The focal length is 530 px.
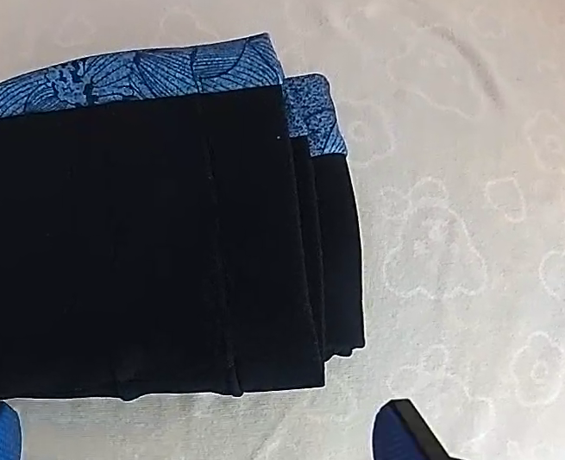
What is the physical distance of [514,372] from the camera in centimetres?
32.3

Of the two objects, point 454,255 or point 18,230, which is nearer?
point 18,230

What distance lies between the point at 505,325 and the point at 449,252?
6.2 centimetres

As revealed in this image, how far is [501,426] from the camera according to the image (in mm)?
318

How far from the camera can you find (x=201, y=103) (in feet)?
0.916

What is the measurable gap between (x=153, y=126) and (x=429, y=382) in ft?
0.743

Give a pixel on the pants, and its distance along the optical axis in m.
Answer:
(114, 241), 0.261 m

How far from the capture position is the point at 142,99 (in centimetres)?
28.1

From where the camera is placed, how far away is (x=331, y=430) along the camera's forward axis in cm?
31.7

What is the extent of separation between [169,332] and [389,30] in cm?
27.3

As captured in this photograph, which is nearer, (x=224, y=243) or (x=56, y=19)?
(x=224, y=243)

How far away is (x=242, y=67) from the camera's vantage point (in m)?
0.280

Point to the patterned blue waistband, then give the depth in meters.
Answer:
(97,85), 0.283 meters

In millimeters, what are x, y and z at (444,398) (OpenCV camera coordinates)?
(107, 105, 319)

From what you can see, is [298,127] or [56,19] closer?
[298,127]

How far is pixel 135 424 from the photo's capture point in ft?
1.023

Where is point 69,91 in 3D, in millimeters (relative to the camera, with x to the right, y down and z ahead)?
(-121, -82, 283)

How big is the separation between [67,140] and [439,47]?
272mm

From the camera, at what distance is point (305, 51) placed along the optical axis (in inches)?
14.54

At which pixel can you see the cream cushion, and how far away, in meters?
(511, 232), 0.340 meters
